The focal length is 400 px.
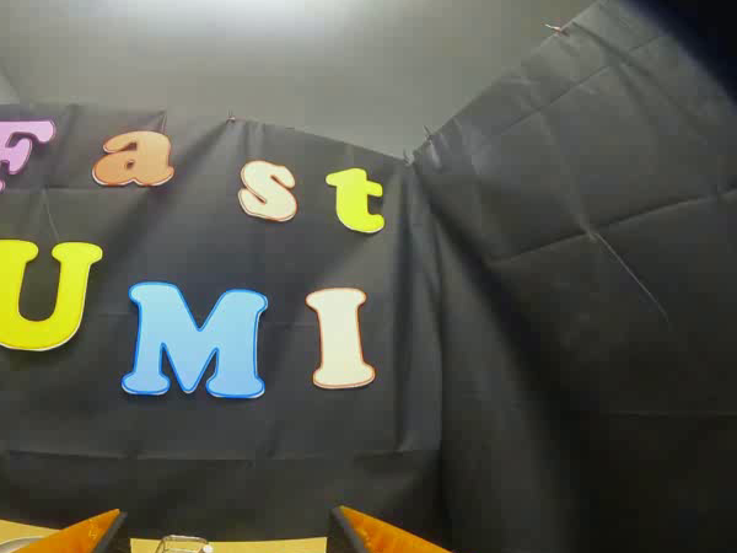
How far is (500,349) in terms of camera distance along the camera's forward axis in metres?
0.901

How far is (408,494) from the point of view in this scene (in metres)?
0.856

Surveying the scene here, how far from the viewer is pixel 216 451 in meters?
0.736

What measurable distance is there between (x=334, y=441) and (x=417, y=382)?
0.873ft

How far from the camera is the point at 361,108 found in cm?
166.8

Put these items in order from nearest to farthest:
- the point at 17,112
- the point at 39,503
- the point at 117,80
1. the point at 39,503
2. the point at 17,112
3. the point at 117,80

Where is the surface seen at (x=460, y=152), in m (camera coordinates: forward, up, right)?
(1.137, 0.423, 0.294)

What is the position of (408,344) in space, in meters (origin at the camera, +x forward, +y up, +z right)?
(1.021, -0.193, 0.106)

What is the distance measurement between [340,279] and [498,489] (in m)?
0.692

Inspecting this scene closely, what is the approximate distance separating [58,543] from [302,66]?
1.889 m

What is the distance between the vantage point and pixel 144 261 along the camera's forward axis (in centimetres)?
83.3

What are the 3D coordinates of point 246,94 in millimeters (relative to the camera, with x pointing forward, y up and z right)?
(1532, 928, -434)

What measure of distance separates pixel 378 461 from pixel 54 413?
2.517ft

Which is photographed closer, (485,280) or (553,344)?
(553,344)

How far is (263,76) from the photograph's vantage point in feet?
5.003

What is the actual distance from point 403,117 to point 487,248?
102.6cm

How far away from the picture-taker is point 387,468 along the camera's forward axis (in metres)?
0.869

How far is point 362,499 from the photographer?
2.678 feet

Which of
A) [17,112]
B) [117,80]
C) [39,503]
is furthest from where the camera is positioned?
[117,80]

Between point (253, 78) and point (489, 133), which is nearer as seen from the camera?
point (489, 133)

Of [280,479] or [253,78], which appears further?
[253,78]

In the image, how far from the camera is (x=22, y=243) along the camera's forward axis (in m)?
0.705

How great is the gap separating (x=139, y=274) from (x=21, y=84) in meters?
1.560
